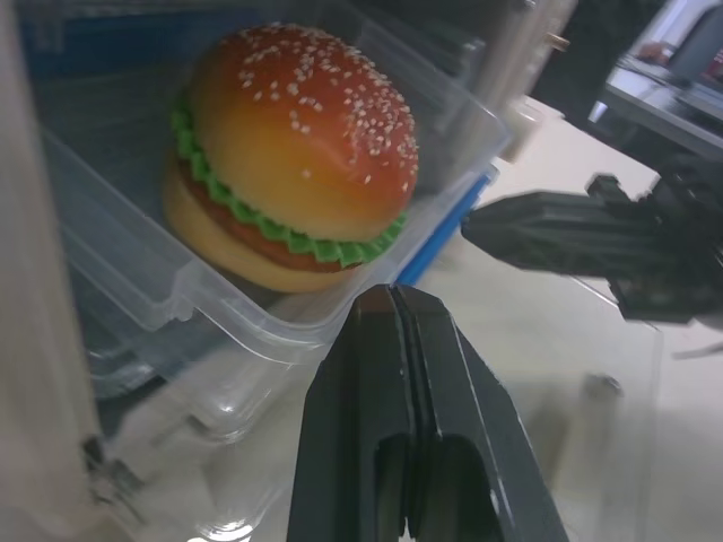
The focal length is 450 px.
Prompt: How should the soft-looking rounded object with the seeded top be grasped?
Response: Gently by its sides, without squeezing hard

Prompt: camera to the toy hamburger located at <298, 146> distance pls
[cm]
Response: The toy hamburger located at <298, 146> sits about 14.4 cm away.

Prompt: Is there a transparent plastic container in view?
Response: Yes, there is.

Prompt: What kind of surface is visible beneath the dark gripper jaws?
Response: A pale, whitish surface

